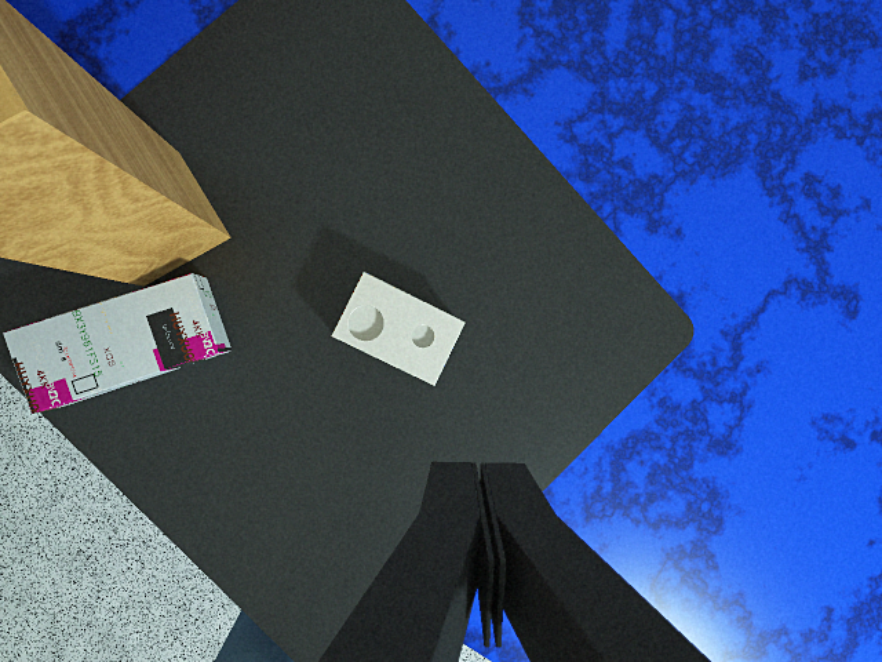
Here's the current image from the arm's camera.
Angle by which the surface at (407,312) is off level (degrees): 0°
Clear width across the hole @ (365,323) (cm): 2.8 centimetres
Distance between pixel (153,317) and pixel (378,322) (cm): 16.6 centimetres
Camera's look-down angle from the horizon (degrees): 84°
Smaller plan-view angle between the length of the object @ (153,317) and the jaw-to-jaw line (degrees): 20°
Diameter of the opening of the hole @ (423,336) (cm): 1.8 centimetres
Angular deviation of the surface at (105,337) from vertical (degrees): 90°
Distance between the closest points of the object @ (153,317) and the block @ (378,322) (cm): 8.4 centimetres
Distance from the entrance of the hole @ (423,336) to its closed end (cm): 0.6 centimetres
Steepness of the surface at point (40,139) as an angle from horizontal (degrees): 90°
